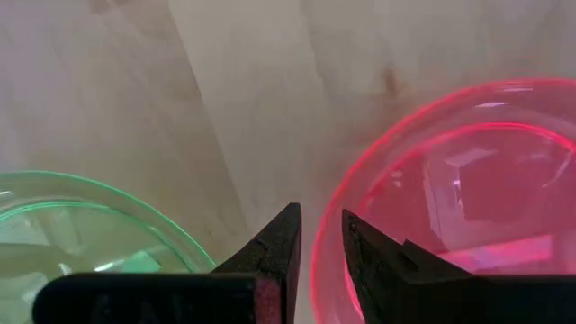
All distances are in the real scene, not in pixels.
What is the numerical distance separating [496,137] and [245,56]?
10.5cm

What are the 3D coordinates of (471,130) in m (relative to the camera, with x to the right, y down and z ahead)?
(0.073, -0.013, 0.117)

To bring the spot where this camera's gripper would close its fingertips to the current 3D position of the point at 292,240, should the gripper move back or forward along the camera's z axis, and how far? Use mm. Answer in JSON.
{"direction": "back", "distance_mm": 33}

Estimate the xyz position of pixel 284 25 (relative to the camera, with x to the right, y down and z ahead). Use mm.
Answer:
(-2, -52, 110)

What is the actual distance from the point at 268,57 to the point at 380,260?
0.271 feet

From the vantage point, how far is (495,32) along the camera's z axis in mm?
111

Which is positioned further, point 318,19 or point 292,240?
point 318,19

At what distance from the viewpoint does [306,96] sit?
11.6 cm

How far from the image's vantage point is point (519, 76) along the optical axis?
0.115 meters

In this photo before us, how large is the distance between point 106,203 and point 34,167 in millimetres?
33

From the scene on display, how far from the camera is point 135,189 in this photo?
0.411 ft

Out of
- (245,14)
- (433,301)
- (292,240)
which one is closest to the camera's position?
(433,301)

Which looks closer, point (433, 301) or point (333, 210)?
point (433, 301)

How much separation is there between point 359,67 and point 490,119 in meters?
0.057

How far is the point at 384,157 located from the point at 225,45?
0.078 m

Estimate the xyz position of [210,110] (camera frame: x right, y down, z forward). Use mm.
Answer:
(-32, -21, 117)

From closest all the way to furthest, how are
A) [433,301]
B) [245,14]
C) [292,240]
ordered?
[433,301]
[292,240]
[245,14]

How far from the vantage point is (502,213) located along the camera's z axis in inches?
4.78

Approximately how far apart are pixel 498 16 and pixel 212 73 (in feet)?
0.364

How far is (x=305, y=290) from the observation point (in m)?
0.137

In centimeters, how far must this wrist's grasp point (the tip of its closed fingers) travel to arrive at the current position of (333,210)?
2.0

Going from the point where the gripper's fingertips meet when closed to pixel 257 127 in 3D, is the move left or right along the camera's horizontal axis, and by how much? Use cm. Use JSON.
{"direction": "left", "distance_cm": 2.3}

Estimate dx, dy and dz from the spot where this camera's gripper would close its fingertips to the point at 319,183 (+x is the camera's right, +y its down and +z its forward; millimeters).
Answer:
(3, -10, 16)

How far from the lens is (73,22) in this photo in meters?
0.109

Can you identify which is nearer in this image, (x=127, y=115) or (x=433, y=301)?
(x=433, y=301)

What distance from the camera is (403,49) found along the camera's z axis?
11.2cm

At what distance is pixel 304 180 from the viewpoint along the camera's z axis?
125mm
